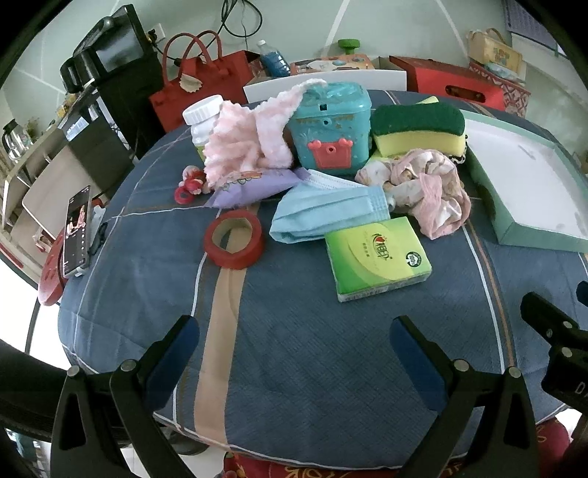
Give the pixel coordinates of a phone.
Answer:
[76, 232]

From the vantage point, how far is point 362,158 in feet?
0.648

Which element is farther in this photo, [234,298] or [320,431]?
[234,298]

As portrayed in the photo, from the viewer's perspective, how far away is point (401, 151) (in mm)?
184

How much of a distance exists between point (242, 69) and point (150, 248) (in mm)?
523

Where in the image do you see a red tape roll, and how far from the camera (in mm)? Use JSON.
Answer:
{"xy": [234, 239], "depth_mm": 201}

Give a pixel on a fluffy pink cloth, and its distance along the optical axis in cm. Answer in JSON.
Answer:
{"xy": [243, 147], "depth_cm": 23.0}

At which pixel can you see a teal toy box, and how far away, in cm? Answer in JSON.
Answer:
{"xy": [331, 125], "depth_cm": 17.0}

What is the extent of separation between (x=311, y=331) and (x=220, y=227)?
0.409ft

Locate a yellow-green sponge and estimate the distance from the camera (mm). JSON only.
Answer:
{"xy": [417, 129], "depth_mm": 157}

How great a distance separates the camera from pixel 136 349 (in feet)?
0.509

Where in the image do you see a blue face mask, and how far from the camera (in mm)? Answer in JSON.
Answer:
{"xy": [327, 217], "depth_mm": 158}

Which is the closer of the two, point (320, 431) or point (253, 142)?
point (320, 431)

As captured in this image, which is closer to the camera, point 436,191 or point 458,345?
point 458,345

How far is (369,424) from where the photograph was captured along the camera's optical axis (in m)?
0.100

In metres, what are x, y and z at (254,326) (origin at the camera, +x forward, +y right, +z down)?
(0.152, -0.027, 0.051)

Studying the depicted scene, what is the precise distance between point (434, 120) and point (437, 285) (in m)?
0.148

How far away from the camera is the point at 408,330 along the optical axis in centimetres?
8.5

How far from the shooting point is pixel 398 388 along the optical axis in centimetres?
10.9

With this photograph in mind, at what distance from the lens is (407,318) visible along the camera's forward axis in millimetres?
93

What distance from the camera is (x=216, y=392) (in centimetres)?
12.9

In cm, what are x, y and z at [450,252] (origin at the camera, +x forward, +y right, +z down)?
(14.8, 12.5, -0.1)

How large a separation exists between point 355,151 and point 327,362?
178 millimetres
